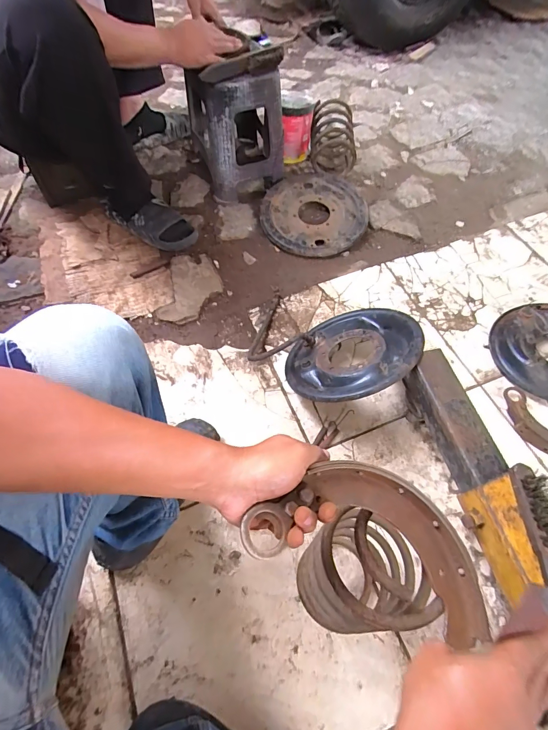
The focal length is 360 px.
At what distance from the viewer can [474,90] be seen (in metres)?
1.41

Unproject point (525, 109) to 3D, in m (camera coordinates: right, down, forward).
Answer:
(0.893, -0.907, 1.289)

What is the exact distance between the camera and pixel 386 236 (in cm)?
100.5

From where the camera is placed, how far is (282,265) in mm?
991

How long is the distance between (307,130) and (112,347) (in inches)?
42.60

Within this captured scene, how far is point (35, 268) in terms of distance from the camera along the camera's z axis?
0.93m

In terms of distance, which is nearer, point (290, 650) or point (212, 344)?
point (290, 650)

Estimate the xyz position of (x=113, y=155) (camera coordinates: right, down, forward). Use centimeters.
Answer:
(-34.5, -45.1, 78.2)

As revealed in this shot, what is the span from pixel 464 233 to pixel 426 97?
0.76 m

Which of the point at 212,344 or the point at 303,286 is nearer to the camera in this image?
the point at 212,344

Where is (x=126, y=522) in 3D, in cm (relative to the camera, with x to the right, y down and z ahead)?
(-20.9, 22.2, 51.3)

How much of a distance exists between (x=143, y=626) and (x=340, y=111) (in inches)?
54.19

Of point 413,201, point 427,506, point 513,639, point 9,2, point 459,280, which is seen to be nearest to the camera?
point 513,639

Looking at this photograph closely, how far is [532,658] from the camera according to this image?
0.848 ft

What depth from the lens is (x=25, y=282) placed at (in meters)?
0.91

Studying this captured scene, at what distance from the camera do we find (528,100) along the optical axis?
132.7 centimetres

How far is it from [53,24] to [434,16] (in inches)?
64.29

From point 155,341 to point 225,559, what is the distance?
497 mm

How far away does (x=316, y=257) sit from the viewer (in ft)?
3.24

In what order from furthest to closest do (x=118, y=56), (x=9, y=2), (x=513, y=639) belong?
(x=118, y=56)
(x=9, y=2)
(x=513, y=639)

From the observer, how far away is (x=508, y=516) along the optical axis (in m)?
0.50

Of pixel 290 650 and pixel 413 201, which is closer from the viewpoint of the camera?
pixel 290 650

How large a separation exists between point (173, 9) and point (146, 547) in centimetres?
226.7
